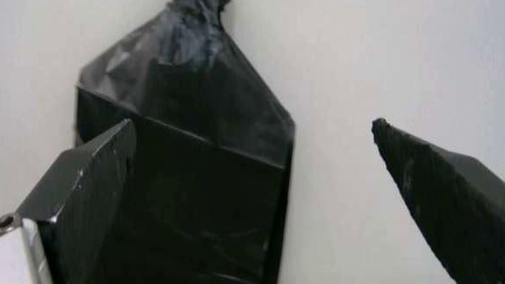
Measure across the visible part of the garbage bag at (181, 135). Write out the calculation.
True size ≈ 30.8 cm
Opposite edges: (77, 137), (294, 133)
Size in the image = sqrt((294 - 77)^2 + (137 - 133)^2) = 217 px
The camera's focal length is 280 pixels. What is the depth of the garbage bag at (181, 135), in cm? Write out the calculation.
Distance = focal length * true size / size in the image = 280 * 30.8 / 217 = 39.7 cm
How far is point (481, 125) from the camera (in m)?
0.355
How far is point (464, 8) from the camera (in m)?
0.345
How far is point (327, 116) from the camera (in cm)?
39.0
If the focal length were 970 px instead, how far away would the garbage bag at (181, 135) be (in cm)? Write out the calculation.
Distance = focal length * true size / size in the image = 970 * 30.8 / 217 = 137.7 cm
